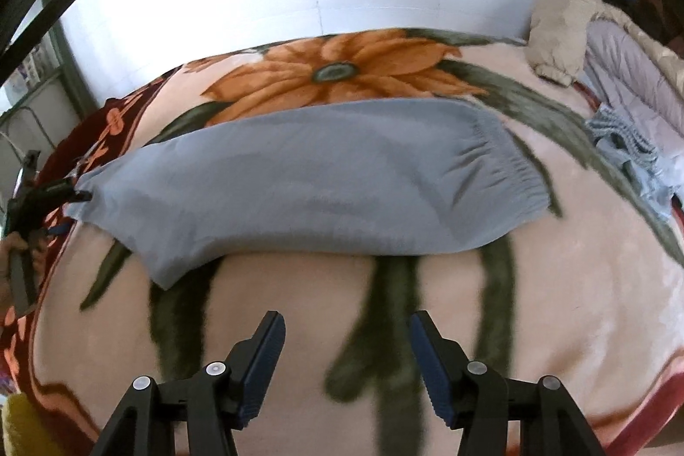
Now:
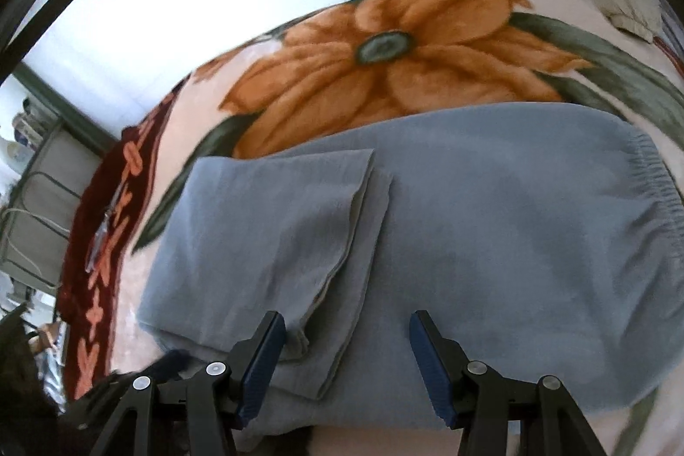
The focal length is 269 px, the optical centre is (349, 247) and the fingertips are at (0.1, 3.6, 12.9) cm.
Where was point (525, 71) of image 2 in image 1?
[427, 93]
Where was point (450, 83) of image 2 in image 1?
[369, 97]
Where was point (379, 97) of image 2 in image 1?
[318, 101]
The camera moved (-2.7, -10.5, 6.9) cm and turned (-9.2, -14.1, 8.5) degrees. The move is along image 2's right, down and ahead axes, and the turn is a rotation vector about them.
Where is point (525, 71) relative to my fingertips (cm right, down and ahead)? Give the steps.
Same point in image 1: (427, 93)
Lens distortion: too large to triangulate
Estimated depth ≈ 16.7 cm
Right of the camera ≈ 16.2 cm
Down from the camera ≈ -16.2 cm
Offset = (right, down, depth) - fingertips = (16.2, -16.2, 16.7) - (0.1, 3.6, 12.9) = (16.1, -19.8, 3.8) cm
Between the fingers? no
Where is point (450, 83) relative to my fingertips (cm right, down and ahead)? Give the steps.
Same point in image 1: (369, 97)
Lens distortion: large, but it mostly cancels out here
Corrected for the turn = (369, 97) rotated by (9.2, 14.1, -8.5) degrees = (414, 19)
Parallax in y = 19 - 83 = -64 px
Pixels from centre = 19 - 247 = -228 px
Depth = (focal length × move down - pixels from centre × move ahead) / parallax = (269 × (-10.5) - (-228) × 6.9) / (-64) = (-2824.5 - (-1573.2)) / (-64) = -1251.3 / (-64) = 19.6 cm
Right of the camera ≈ 9.0 cm
Down from the camera ≈ -14.7 cm
Offset = (right, down, depth) - fingertips = (9.0, -14.7, 19.6) - (0.1, 3.6, 12.9) = (8.9, -18.3, 6.7) cm
Between the fingers? no
